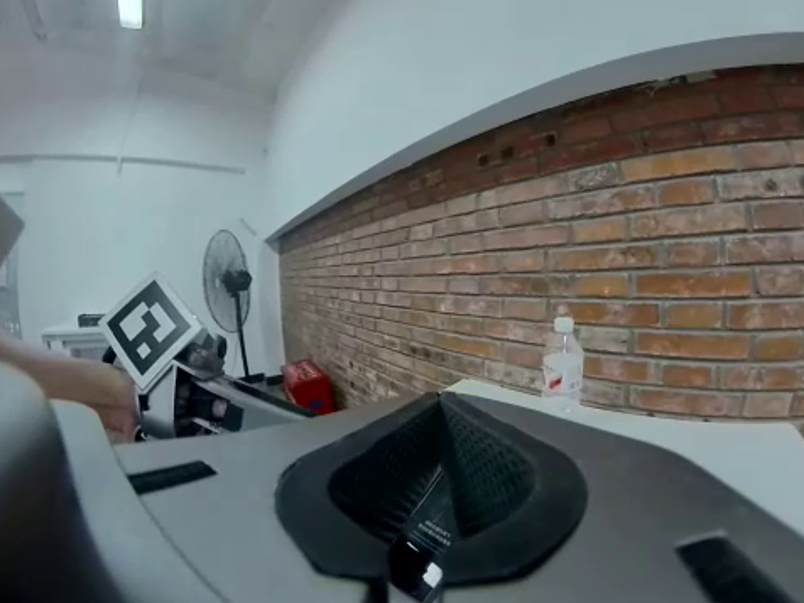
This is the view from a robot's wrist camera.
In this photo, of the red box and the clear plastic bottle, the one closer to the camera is the clear plastic bottle.
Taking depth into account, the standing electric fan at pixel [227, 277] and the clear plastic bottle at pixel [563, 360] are 228.5 cm apart.
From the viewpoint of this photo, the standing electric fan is 168.1 cm away.
